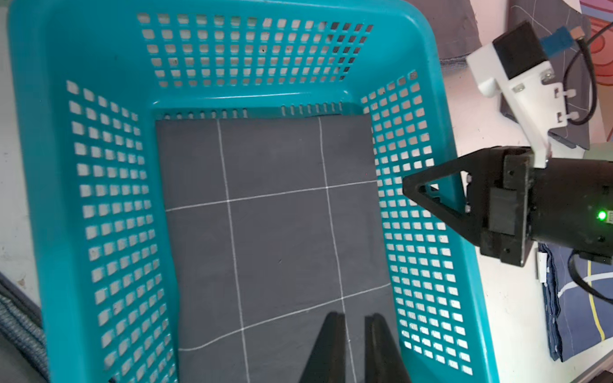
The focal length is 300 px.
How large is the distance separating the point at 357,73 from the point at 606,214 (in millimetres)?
217

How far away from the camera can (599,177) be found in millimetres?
157

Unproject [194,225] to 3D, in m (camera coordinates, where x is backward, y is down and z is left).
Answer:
(-0.258, 0.024, 0.086)

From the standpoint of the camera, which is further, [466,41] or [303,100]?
[466,41]

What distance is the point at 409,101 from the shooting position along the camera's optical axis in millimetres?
255

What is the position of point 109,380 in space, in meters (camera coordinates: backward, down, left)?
(-0.176, 0.087, 0.096)

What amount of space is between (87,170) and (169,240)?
9.1 cm

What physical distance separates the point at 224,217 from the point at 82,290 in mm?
111

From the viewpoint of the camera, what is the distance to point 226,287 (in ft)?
0.862

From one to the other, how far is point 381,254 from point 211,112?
0.688 ft

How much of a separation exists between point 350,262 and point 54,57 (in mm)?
249

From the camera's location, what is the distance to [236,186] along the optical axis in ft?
0.879

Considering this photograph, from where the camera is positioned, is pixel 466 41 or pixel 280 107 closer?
pixel 280 107

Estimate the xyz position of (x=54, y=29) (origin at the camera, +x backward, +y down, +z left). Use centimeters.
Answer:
(-16.1, -7.5, 12.2)

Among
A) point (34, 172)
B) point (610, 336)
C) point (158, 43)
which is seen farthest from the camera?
point (610, 336)

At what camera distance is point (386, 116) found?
28.5cm

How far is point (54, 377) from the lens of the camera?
15.7 centimetres

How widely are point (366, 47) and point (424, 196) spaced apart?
13.0 centimetres

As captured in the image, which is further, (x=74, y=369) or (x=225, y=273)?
(x=225, y=273)

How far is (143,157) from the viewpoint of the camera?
246mm

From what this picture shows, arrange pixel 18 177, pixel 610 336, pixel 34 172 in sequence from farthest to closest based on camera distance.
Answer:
pixel 610 336 > pixel 18 177 > pixel 34 172

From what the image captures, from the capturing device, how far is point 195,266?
0.845 feet

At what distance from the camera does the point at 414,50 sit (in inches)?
9.21
